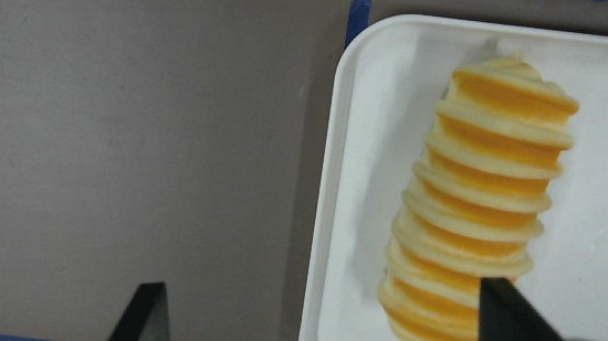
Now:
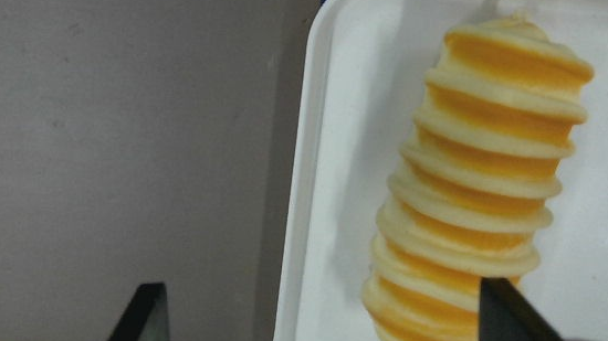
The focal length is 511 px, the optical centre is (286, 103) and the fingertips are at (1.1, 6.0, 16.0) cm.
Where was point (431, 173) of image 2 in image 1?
[440, 190]
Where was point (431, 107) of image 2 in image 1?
[441, 134]
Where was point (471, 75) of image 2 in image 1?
[475, 108]
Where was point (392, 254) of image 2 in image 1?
[406, 259]
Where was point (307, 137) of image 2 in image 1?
[333, 157]
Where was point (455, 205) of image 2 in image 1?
[461, 217]
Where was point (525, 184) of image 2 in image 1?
[520, 201]
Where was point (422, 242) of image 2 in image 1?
[432, 248]
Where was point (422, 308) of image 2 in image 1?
[431, 305]
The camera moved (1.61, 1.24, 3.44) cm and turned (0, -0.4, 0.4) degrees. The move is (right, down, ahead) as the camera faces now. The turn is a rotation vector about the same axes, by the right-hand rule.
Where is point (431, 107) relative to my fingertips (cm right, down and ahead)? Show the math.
Same point in image 1: (441, 134)
Lens distortion: small
With the camera's turn undone = (441, 134) rotated by (0, 0.4, -0.4) degrees = (445, 133)
Shift in y = 133 - 107 = 26 px
Pixels from centre = 133 - 103 = 30 px
Depth = (focal length * move down - pixels from centre * move ahead) / shift = (511 * 1.24 - 30 * 3.44) / 26 = (633.64 - 103.2) / 26 = 530.44 / 26 = 20.4 cm
Right of the camera = (x - centre x) * depth / focal length = (431 - 286) * 20.4 / 511 = 5.8 cm
Down from the camera = (y - centre y) * depth / focal length = (107 - 103) * 20.4 / 511 = 0.2 cm
Offset = (right, down, depth) - fingertips = (5.8, 0.2, 20.4) - (1.1, 6.0, 16.0) = (4.7, -5.8, 4.4) cm
Would the fingertips close on that exact spot? no
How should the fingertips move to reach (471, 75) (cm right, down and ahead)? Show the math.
Same point in image 1: (475, 108)
Lens distortion: small
With the camera's turn undone = (475, 108) rotated by (0, 0.4, -0.4) degrees = (479, 107)
Shift in y = 107 - 75 = 32 px
Pixels from centre = 107 - 103 = 4 px
Depth = (focal length * move down - pixels from centre * move ahead) / shift = (511 * 1.24 - 4 * 3.44) / 32 = (633.64 - 13.76) / 32 = 619.88 / 32 = 19.4 cm
Right of the camera = (x - centre x) * depth / focal length = (471 - 286) * 19.4 / 511 = 7.0 cm
Down from the camera = (y - centre y) * depth / focal length = (75 - 103) * 19.4 / 511 = -1.1 cm
Offset = (right, down, depth) - fingertips = (7.0, -1.1, 19.4) - (1.1, 6.0, 16.0) = (5.9, -7.1, 3.4) cm
Would the fingertips close on that exact spot? no
